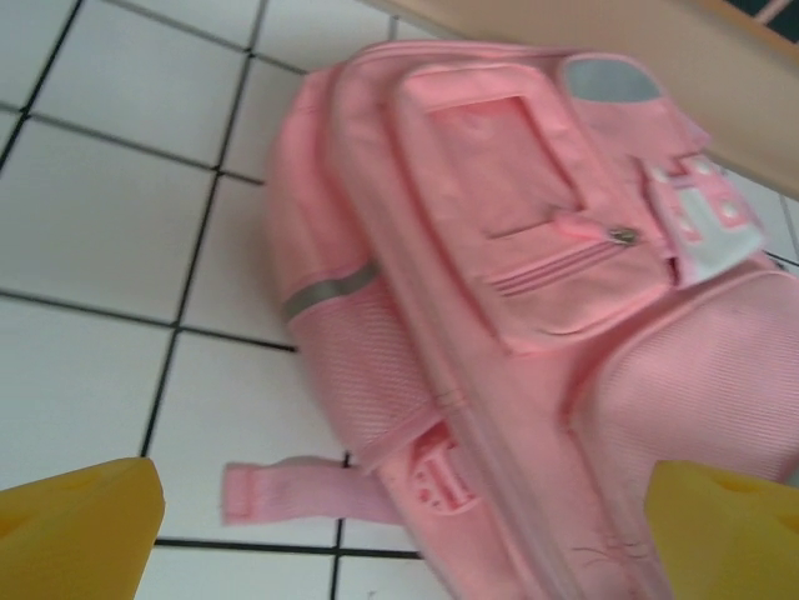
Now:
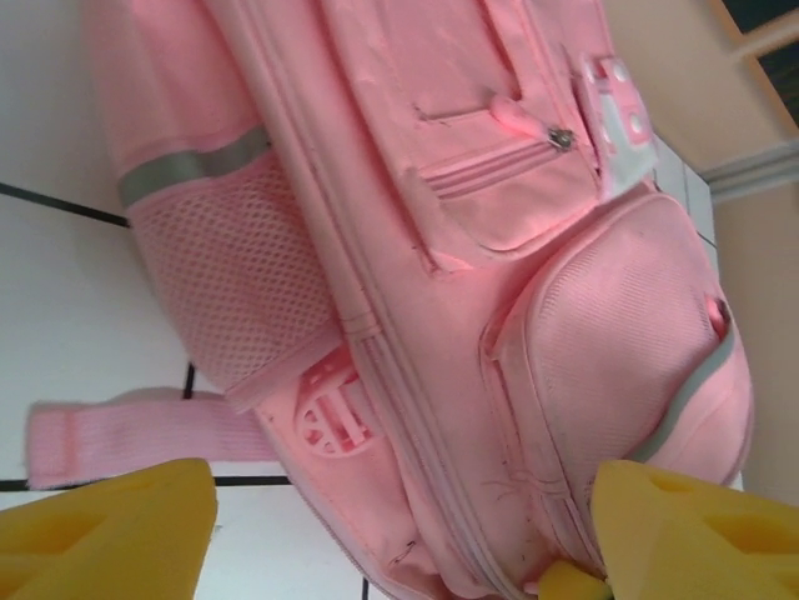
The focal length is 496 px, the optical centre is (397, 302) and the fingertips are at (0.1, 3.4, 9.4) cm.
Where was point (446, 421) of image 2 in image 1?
[533, 484]
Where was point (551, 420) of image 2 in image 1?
[625, 483]
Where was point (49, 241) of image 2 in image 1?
[240, 351]
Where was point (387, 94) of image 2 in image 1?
[459, 225]
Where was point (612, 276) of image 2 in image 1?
[696, 354]
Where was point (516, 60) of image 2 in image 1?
[576, 180]
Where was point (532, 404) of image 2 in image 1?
[606, 468]
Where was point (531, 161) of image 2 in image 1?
[594, 259]
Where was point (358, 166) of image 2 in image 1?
[438, 280]
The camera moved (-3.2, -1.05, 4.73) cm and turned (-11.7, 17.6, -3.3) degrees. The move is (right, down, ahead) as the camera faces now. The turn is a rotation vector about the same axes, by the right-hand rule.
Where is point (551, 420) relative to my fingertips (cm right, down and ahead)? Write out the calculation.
In image 1: (625, 483)
Lens distortion: small
Corrected for the turn = (625, 483) rotated by (11.7, -17.6, 3.3) degrees = (445, 372)
Parallax in x = 445 − 551 = -106 px
Pixels from centre = 445 − 397 = 48 px
Depth = (focal length × move right − pixels from centre × move ahead) ÷ parallax = (496 × (-3.2) − 48 × 4.73) ÷ (-106) = (-1587.2 − 227.04) ÷ (-106) = -1814.24 ÷ (-106) = 17.1 cm
Right of the camera = (x − centre x) × depth ÷ focal length = (551 − 397) × 17.1 ÷ 496 = 5.3 cm
Down from the camera = (y − centre y) × depth ÷ focal length = (420 − 302) × 17.1 ÷ 496 = 4.1 cm
From the fingertips = (right, down, depth) − fingertips = (5.3, 4.1, 17.1) − (0.1, 3.4, 9.4) = (5.2, 0.7, 7.7) cm
Would the fingertips close on that exact spot? no
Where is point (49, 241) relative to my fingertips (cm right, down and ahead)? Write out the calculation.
In image 1: (240, 351)
Lens distortion: small, but the parallax is too slight for a reliable depth
Estimated depth ≈ 18.1 cm
Right of the camera ≈ -12.9 cm
Down from the camera ≈ -2.3 cm
From the fingertips = (right, down, depth) − fingertips = (-12.9, -2.3, 18.1) − (0.1, 3.4, 9.4) = (-13.0, -5.7, 8.7) cm
Would the fingertips close on that exact spot? no
